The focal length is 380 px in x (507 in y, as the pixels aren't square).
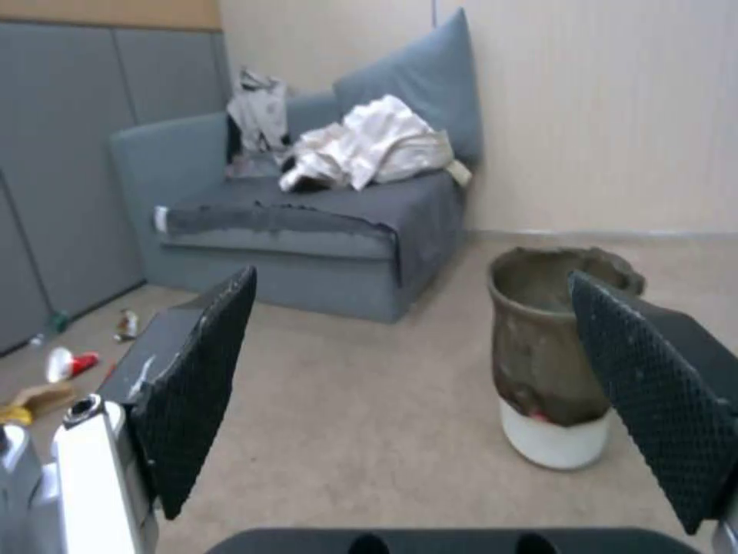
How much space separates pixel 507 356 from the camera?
652 millimetres

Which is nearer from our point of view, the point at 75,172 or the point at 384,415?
the point at 384,415

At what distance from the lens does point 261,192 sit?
4.972 ft

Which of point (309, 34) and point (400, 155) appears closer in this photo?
point (400, 155)

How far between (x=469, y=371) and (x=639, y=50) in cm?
109.4

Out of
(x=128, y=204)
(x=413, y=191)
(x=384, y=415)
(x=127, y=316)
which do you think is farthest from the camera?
(x=128, y=204)

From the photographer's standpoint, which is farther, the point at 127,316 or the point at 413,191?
the point at 127,316

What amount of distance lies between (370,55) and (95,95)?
3.964 feet

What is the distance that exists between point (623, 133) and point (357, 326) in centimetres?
111.8

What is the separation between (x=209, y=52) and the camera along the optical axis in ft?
6.789

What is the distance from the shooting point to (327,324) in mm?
1232

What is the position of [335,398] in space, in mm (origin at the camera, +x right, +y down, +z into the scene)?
(-84, 211, 921)

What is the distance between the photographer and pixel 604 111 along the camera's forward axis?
4.585 ft

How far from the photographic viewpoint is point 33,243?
57.66 inches

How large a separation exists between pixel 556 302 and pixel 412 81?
3.333 ft

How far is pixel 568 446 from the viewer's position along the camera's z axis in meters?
0.628

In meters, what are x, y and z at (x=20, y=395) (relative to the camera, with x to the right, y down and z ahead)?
(-0.988, 0.240, 1.061)

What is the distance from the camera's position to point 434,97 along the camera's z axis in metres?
1.508

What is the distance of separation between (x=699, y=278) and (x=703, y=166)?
39.5cm

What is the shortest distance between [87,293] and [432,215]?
59.02 inches

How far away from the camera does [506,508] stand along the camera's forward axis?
62.1 cm

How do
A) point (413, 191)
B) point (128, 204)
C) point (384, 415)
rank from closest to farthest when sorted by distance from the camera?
point (384, 415) < point (413, 191) < point (128, 204)

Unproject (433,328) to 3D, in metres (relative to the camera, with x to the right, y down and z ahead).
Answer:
(0.188, 0.103, 1.123)
